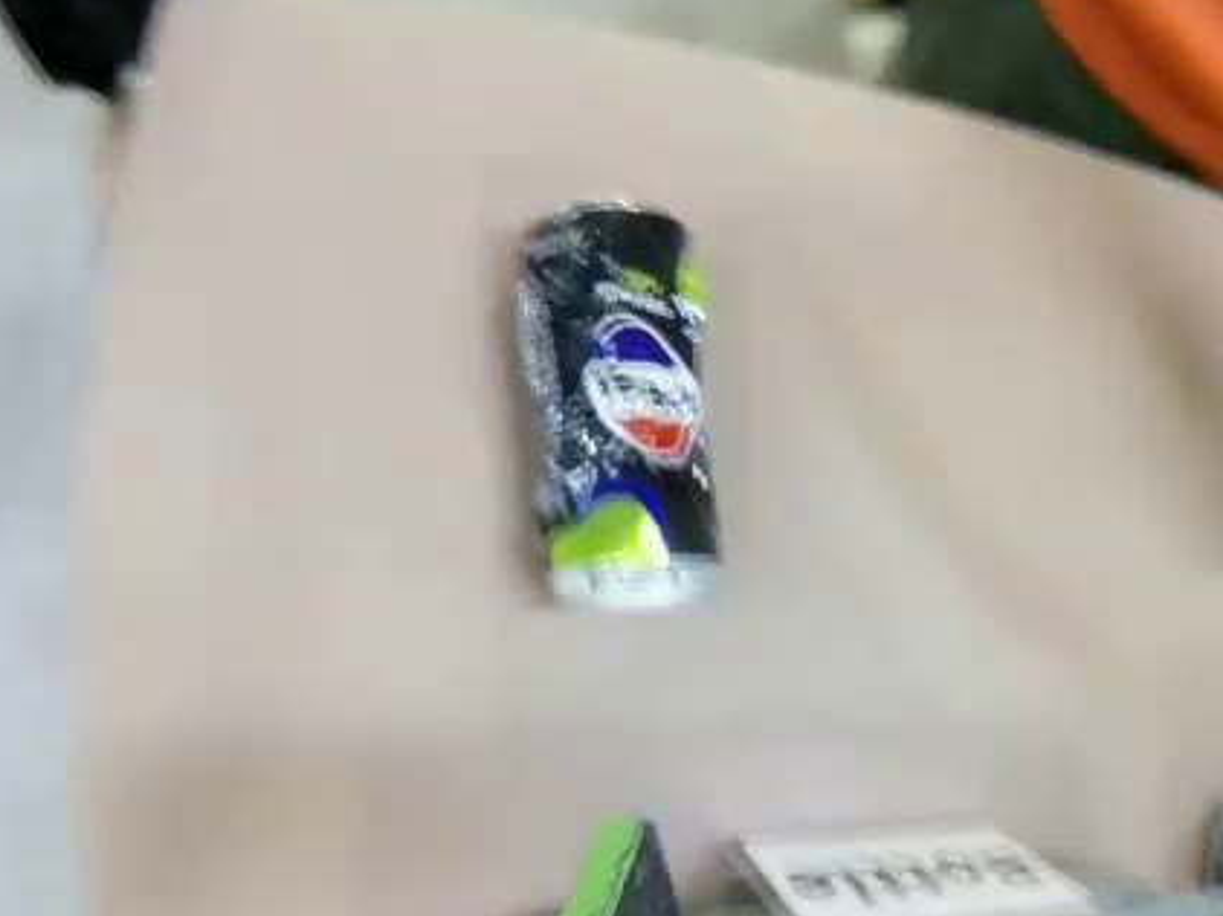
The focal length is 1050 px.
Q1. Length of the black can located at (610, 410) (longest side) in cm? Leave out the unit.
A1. 13.4

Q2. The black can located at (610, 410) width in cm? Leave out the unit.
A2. 6.1

